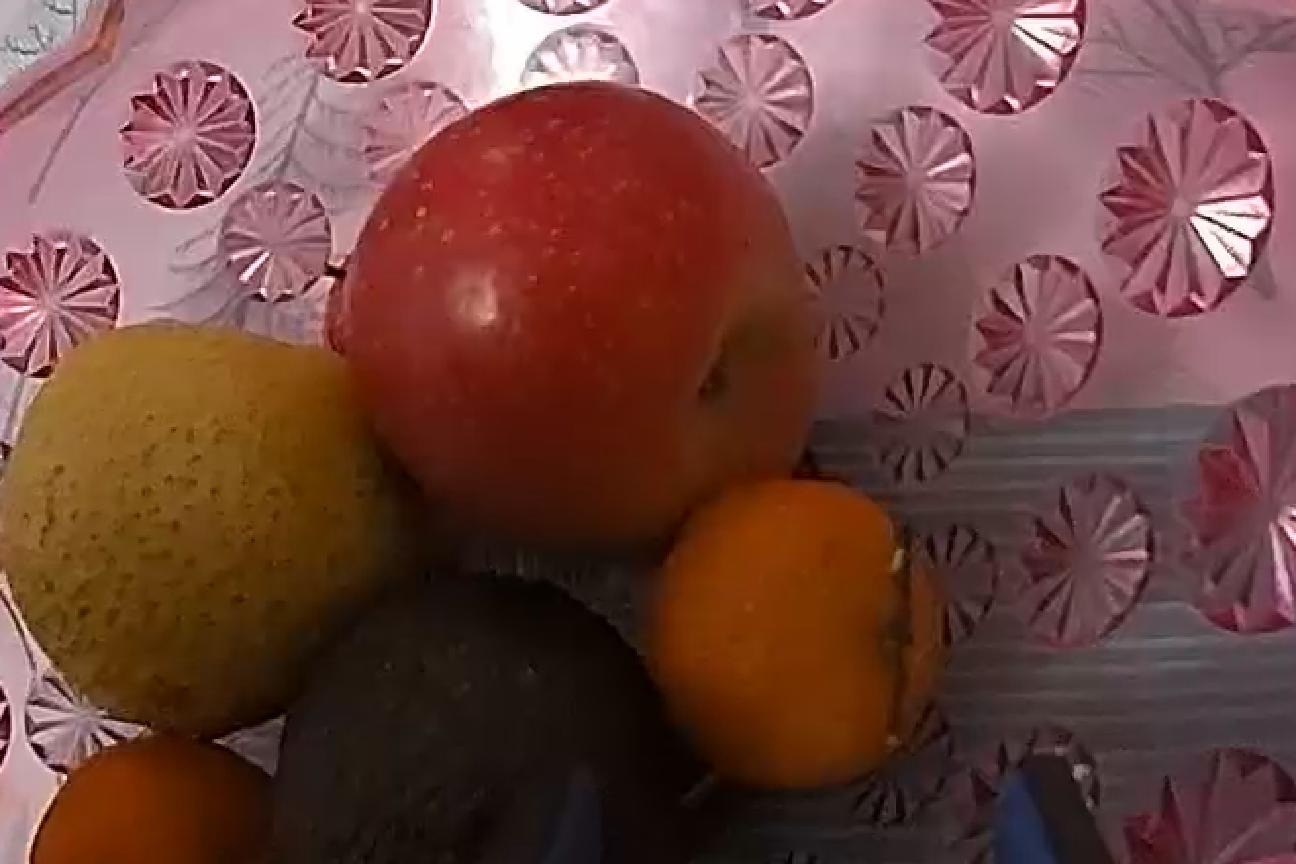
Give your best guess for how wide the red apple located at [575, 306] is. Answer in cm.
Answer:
Maybe 6.0cm.
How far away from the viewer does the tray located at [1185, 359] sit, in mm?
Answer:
Its depth is about 148mm.
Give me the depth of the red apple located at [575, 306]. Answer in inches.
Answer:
Depth: 5.5in.
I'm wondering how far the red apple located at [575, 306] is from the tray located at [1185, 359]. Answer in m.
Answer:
Approximately 0.077m.
